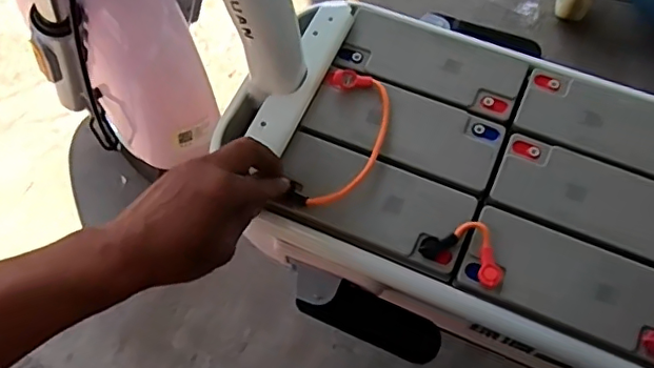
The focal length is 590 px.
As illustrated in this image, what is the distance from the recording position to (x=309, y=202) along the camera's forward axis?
478 mm

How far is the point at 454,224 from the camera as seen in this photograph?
0.468 m

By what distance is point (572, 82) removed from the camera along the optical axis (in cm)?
52.4

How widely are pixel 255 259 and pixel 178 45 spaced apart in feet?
0.937

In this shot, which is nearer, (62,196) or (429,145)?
(429,145)

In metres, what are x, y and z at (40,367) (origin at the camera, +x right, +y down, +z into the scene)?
(-0.323, 0.207, 0.668)

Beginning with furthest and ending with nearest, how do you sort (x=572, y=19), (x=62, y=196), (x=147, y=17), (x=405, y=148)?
(x=572, y=19) → (x=62, y=196) → (x=147, y=17) → (x=405, y=148)

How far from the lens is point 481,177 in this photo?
487 mm

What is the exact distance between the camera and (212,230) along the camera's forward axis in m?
0.407

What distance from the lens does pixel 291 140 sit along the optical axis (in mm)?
505

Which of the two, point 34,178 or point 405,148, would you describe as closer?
point 405,148

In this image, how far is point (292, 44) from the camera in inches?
19.25

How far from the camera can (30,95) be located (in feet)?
2.908

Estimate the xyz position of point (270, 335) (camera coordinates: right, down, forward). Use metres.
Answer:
(-0.068, 0.181, 0.700)

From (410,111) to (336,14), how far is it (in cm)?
12.1

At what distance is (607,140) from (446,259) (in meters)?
0.175

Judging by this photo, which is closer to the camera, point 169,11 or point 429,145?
point 429,145

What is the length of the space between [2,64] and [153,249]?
27.06 inches

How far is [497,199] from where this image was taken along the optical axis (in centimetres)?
48.3

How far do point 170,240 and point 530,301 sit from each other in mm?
388

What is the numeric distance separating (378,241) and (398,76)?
15.8cm

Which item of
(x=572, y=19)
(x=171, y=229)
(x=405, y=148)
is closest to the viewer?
(x=171, y=229)

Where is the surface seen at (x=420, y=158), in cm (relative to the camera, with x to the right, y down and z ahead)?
(7.9, -2.2, 49.4)
